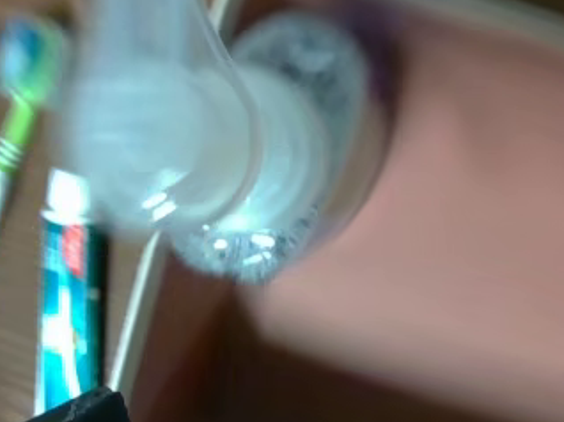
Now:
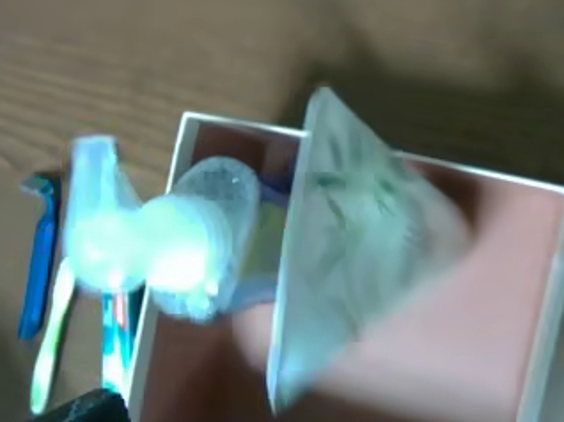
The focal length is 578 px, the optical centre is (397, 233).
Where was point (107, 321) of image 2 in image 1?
[51, 263]
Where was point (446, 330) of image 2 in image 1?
[539, 304]
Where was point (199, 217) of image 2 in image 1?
[289, 111]
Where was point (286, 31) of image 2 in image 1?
out of view
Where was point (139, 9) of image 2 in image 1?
out of view
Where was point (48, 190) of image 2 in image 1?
out of view
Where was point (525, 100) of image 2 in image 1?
out of view
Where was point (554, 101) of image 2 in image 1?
out of view
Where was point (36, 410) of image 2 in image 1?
out of view
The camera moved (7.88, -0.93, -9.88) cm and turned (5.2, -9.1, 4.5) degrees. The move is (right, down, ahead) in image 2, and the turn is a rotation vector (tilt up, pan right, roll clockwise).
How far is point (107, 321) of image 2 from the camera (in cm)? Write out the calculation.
Match in image 1: (51, 263)
Lens distortion: small
Without the rotation = (51, 263) rotated by (-5.2, 9.1, -4.5) degrees = (168, 334)
Disparity in x = 168 − 107 = 61 px
Pixels from centre = 168 − 397 = -229 px
Depth = (focal length × move right − pixels from centre × move ahead) / disparity = (578 × 7.88 − (-229) × (-9.88)) / 61 = (4554.64 − 2262.52) / 61 = 2292.12 / 61 = 37.6 cm
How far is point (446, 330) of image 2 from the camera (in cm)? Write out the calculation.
Match in image 1: (539, 304)
Lens distortion: small
Without the rotation = (539, 304) rotated by (-5.2, 9.1, -4.5) degrees = (652, 348)
Disparity in x = 652 − 446 = 206 px
Pixels from centre = 652 − 397 = 255 px
Depth = (focal length × move right − pixels from centre × move ahead) / disparity = (578 × 7.88 − 255 × (-9.88)) / 206 = (4554.64 − (-2519.4)) / 206 = 7074.04 / 206 = 34.3 cm
